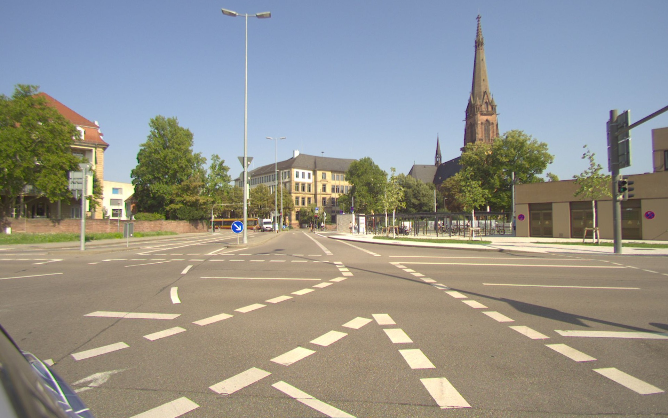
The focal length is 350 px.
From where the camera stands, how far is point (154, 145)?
65270mm

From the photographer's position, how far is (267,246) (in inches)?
741

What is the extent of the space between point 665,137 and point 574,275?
23250 mm

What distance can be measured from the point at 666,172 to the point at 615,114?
1303 cm

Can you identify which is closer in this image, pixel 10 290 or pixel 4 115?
pixel 10 290

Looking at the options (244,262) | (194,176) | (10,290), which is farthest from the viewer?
(194,176)

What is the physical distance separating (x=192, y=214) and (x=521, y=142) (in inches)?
2635

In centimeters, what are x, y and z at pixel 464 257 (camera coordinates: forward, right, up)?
(1268, 497, -177)

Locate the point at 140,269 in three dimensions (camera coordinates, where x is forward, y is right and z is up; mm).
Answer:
(9963, -5402, -1718)

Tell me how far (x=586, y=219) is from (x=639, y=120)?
15810 millimetres

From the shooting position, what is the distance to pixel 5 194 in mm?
45038

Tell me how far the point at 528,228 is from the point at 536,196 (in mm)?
2691

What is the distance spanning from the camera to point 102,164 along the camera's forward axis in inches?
2423

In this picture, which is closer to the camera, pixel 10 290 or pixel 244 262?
pixel 10 290

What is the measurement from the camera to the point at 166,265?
423 inches

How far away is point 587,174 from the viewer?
817 inches

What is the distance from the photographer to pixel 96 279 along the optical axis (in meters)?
8.34

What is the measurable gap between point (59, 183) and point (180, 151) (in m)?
25.4

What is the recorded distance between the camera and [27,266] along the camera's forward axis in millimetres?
10656

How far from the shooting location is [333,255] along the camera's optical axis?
13643 millimetres

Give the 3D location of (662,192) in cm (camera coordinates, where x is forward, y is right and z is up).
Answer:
(2348, 2255, 99)

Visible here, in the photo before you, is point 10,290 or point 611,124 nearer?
point 10,290

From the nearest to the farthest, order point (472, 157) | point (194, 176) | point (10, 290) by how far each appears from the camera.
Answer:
point (10, 290)
point (194, 176)
point (472, 157)
